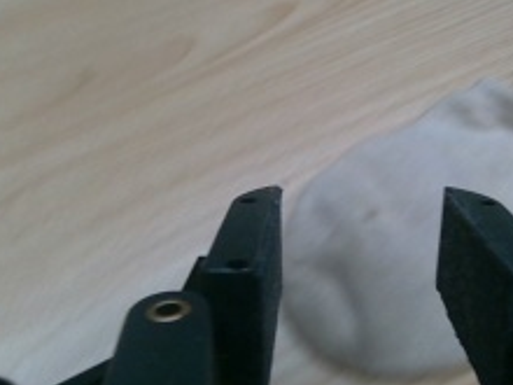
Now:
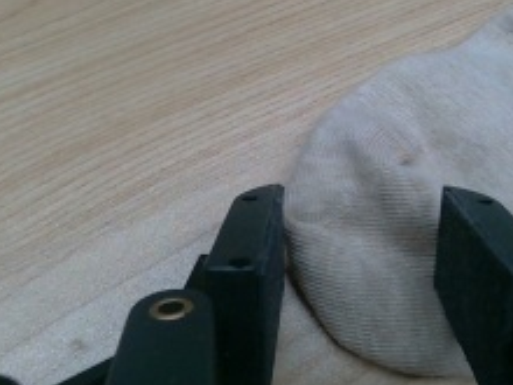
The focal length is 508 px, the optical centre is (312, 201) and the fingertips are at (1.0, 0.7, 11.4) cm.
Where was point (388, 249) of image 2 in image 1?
[356, 292]
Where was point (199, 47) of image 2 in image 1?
[207, 127]
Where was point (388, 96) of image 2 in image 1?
[356, 168]
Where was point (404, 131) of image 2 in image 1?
[369, 195]
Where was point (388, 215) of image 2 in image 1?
[351, 265]
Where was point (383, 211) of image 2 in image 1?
[348, 261]
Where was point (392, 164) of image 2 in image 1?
[360, 221]
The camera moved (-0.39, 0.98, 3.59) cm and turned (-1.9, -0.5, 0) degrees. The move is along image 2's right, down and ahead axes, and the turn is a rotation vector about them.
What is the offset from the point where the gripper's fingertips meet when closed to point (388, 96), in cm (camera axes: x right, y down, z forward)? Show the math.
Match in image 1: (356, 168)
Lens distortion: small
Without the rotation = (356, 168) rotated by (1.9, 0.5, 0) degrees = (361, 151)
Shift in y = 151 - 96 = 55 px
Pixels from centre = 151 - 201 = -50 px
Depth = (focal length * move down - pixels from centre * move ahead) / shift = (508 * 0.98 - (-50) * 3.59) / 55 = (497.84 - (-179.5)) / 55 = 677.34 / 55 = 12.3 cm
Right of the camera = (x - centre x) * depth / focal length = (388 - 312) * 12.3 / 508 = 1.8 cm
Down from the camera = (y - centre y) * depth / focal length = (96 - 201) * 12.3 / 508 = -2.5 cm
Offset = (right, down, depth) - fingertips = (1.8, -2.5, 12.3) - (1.0, 0.7, 11.4) = (0.8, -3.2, 0.9) cm
Is that point where the fingertips would close? no
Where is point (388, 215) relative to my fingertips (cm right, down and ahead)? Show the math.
Match in image 1: (351, 265)
Lens distortion: small
Without the rotation = (351, 265) rotated by (1.9, 0.5, 0) degrees = (355, 248)
Shift in x = 355 - 388 = -33 px
Pixels from centre = 355 - 312 = 43 px
Depth = (focal length * move right - pixels from centre * move ahead) / shift = (508 * (-0.39) - 43 * 3.59) / (-33) = (-198.12 - 154.37) / (-33) = -352.49 / (-33) = 10.7 cm
Right of the camera = (x - centre x) * depth / focal length = (388 - 312) * 10.7 / 508 = 1.6 cm
Down from the camera = (y - centre y) * depth / focal length = (215 - 201) * 10.7 / 508 = 0.3 cm
Offset = (right, down, depth) - fingertips = (1.6, 0.3, 10.7) - (1.0, 0.7, 11.4) = (0.6, -0.4, -0.7) cm
Is that point where the fingertips would close? yes
